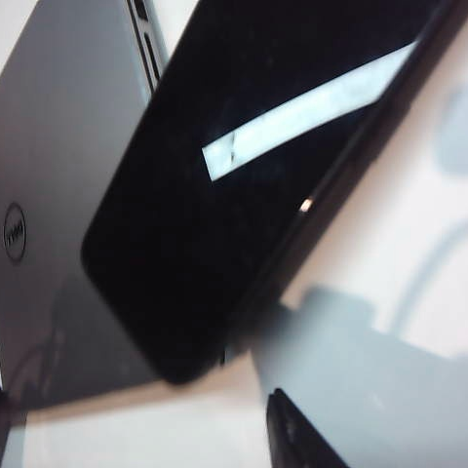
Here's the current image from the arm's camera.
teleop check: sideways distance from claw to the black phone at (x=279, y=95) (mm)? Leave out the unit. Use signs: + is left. -38
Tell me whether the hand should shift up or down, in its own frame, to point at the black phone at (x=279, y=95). up
